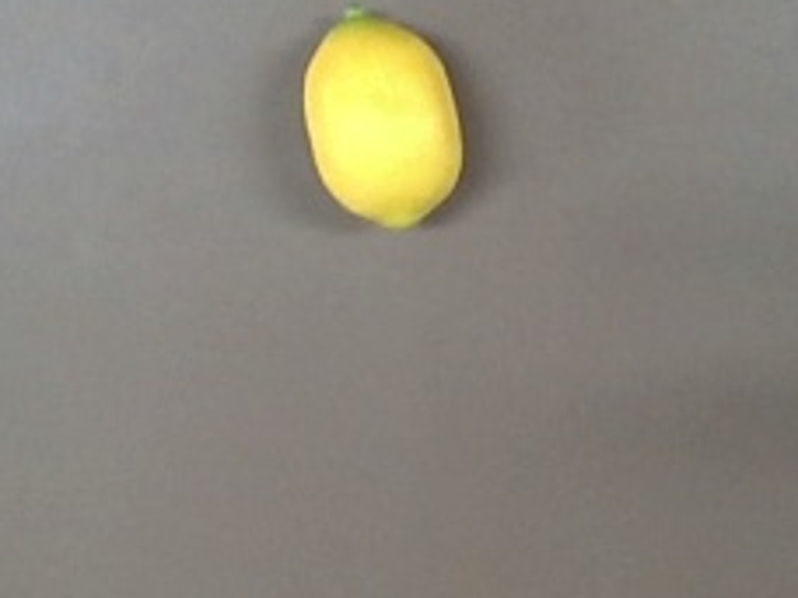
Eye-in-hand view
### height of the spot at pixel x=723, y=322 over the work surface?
0 millimeters

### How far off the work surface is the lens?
600 millimeters

